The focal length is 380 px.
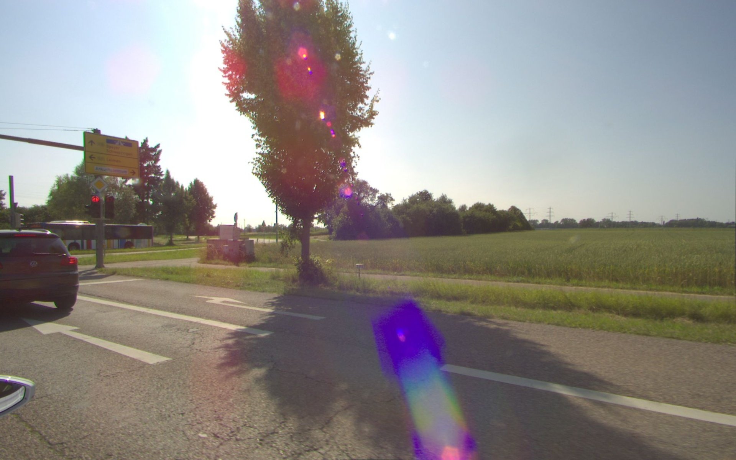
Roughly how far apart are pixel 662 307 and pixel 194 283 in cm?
1310

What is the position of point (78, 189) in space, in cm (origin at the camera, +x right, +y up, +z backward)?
(-3628, 567, -4708)

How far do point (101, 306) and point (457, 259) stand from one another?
12470 millimetres

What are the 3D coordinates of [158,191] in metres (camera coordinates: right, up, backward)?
(-35.63, 7.39, -63.96)

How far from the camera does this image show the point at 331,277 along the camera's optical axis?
12565 mm

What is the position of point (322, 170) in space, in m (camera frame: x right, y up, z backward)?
(-1.61, 2.23, -13.12)

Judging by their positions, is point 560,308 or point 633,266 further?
point 633,266

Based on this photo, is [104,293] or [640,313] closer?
[640,313]

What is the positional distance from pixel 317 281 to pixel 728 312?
1029 cm

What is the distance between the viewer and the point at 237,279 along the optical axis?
13166mm

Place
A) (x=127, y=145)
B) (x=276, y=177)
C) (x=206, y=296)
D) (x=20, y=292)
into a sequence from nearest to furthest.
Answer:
(x=20, y=292) → (x=206, y=296) → (x=276, y=177) → (x=127, y=145)

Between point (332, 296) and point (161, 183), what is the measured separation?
217 feet

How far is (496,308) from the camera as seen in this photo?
27.1 ft

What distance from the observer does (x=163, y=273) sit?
16566 millimetres

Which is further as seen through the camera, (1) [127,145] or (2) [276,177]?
(1) [127,145]

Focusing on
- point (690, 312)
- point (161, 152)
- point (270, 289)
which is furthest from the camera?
point (161, 152)

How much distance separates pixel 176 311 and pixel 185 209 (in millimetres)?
64184

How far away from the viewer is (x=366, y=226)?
5159 centimetres

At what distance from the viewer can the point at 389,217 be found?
5826 cm

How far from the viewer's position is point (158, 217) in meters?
61.7

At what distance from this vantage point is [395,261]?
17.7 meters

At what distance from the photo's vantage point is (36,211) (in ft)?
230

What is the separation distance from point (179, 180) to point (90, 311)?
213 feet
